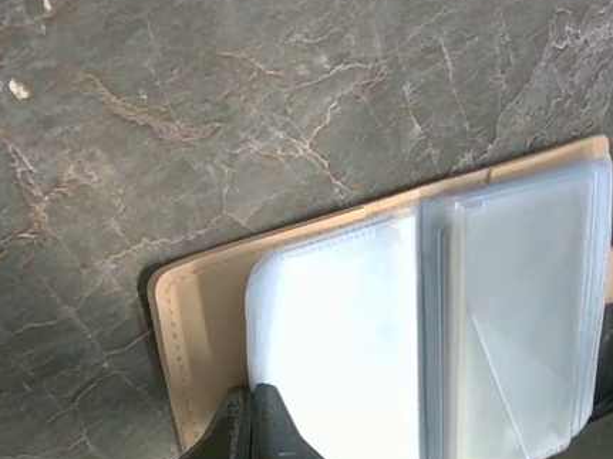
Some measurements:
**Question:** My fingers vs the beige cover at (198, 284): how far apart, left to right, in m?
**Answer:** 0.012 left

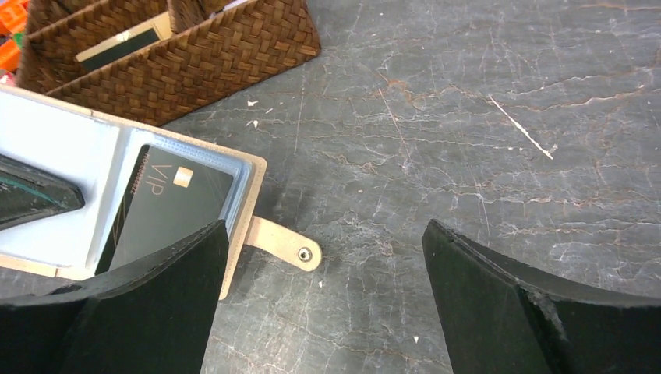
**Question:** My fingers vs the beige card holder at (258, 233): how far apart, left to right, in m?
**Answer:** 0.045 left

